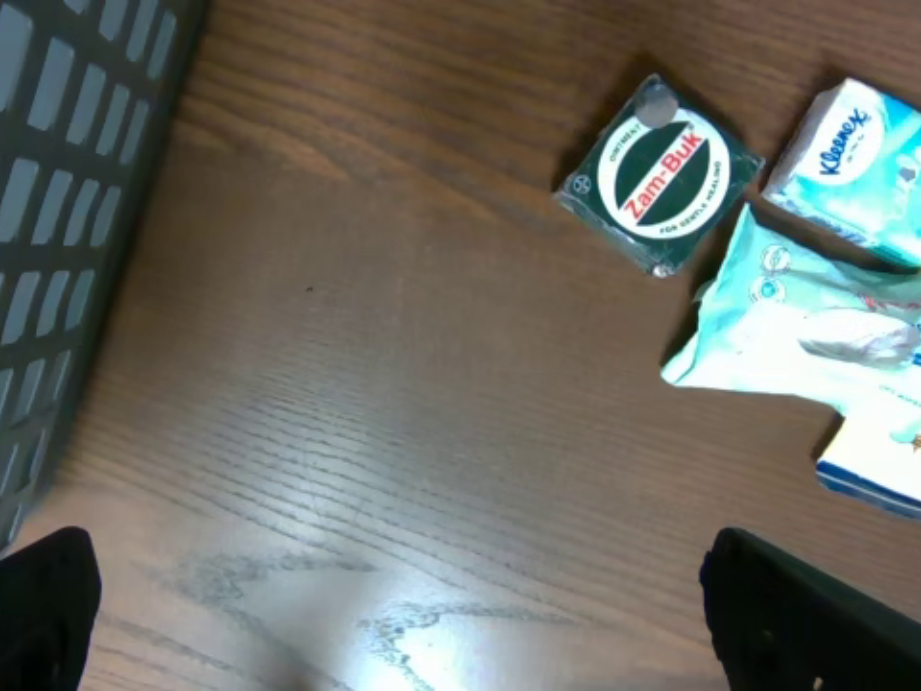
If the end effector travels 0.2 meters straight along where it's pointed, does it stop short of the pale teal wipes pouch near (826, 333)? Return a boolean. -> false
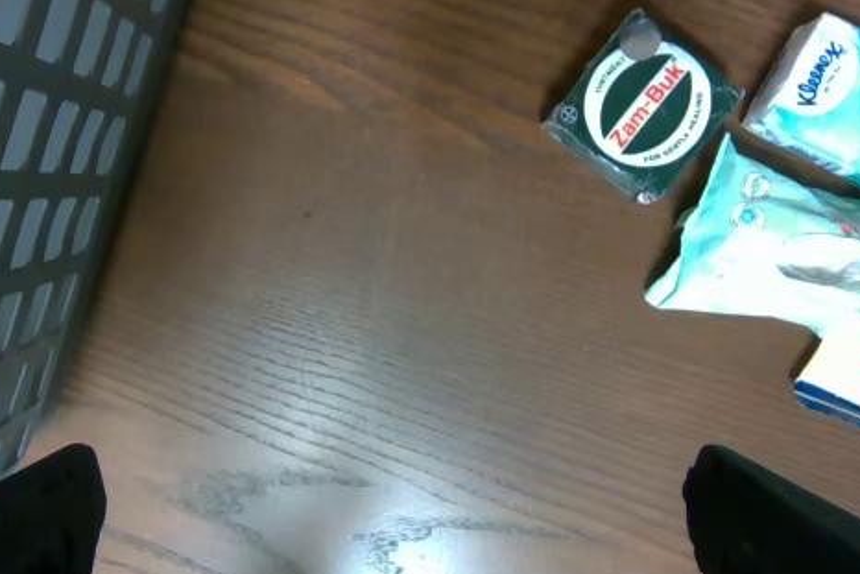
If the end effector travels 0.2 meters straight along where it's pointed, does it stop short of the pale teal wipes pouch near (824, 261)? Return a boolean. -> false
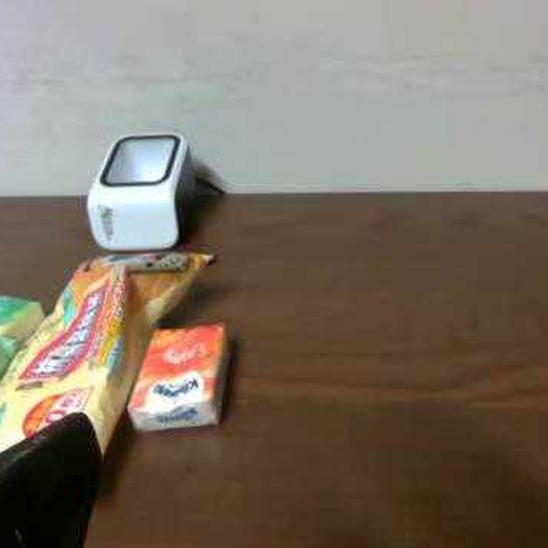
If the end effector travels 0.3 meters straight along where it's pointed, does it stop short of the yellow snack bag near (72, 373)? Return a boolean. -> false
